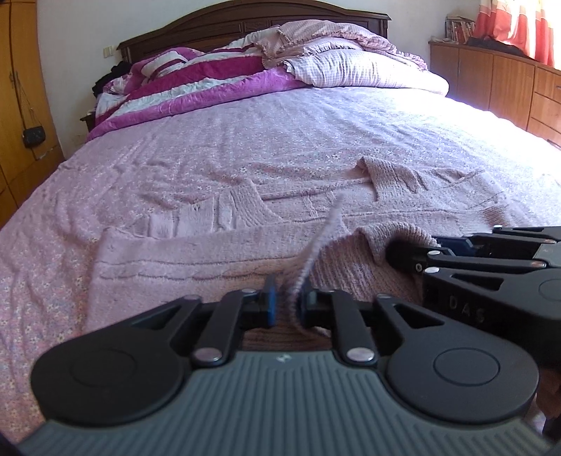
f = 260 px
The additional distance from the camera to point (96, 60), beyond point (190, 151), is 91 centimetres.
From the lens, point (182, 402) is about 4 centimetres away.
Looking at point (159, 224) and point (132, 244), the camera sits closer to point (132, 244).
